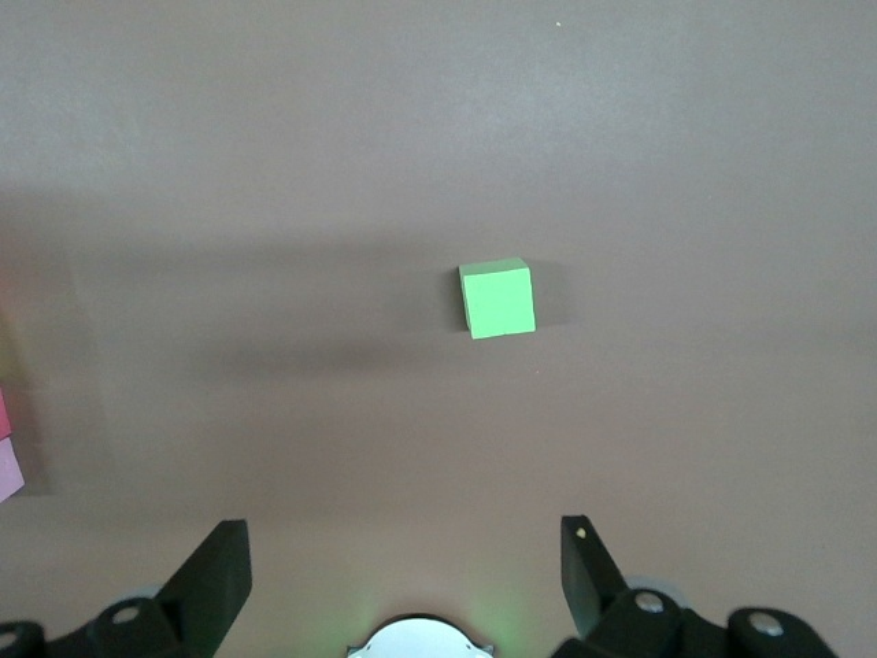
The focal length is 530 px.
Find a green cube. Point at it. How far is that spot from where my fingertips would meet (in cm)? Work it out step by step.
Where the fingertips would meet: pixel (406, 524), depth ≈ 16.4 cm
Green cube: pixel (496, 298), depth ≈ 47.8 cm
Forward = object depth - fingertip depth = 47.8 - 16.4 = 31.4 cm
Right of the fingertips ≈ 6.0 cm
Down from the fingertips ≈ -8.9 cm
Straight-line distance = √(forward² + right² + down²) = √(31.4² + 6.0² + (-8.9)²) = 33.2 cm
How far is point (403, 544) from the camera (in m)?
0.627
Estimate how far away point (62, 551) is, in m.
0.633
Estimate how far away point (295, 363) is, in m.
0.558
